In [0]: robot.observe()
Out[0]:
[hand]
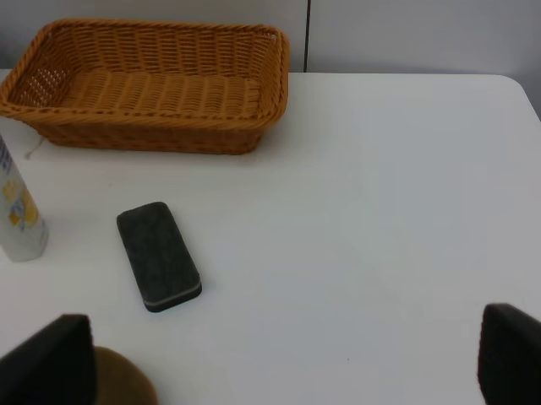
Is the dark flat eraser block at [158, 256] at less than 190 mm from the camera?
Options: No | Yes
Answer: No
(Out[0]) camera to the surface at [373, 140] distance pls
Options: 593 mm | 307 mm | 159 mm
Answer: 593 mm
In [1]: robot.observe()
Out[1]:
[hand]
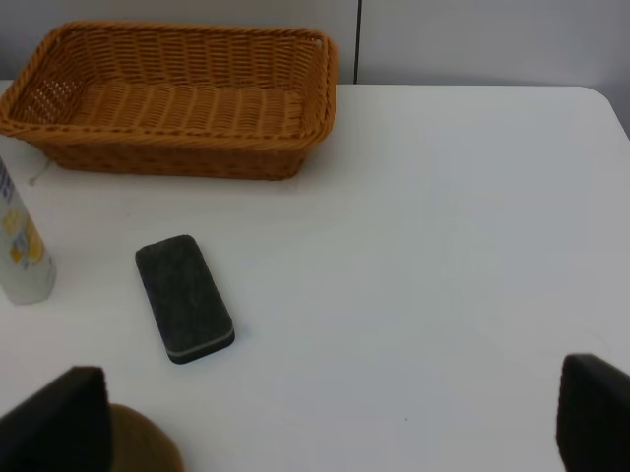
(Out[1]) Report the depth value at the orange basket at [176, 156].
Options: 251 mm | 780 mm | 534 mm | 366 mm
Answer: 534 mm
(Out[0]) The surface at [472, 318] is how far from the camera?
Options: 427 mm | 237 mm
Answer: 427 mm
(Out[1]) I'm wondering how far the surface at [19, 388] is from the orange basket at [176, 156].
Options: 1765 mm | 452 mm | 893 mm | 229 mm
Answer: 229 mm
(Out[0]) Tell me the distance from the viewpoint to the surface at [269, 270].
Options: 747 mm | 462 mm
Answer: 462 mm
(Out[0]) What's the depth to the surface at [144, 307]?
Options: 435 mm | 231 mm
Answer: 435 mm
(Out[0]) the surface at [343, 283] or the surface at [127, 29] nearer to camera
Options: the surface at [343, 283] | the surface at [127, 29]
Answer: the surface at [343, 283]
